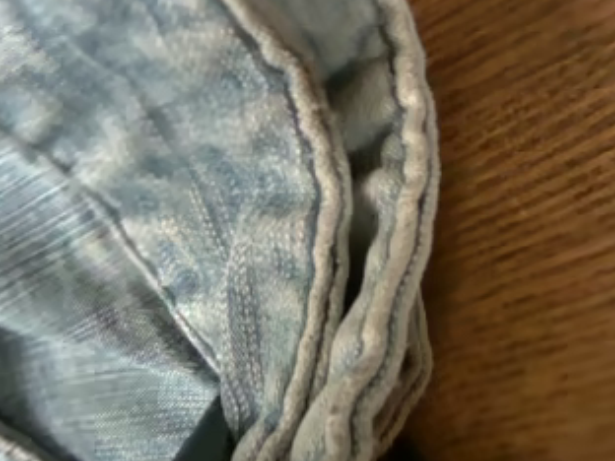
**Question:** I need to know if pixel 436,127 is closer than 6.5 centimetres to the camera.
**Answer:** no

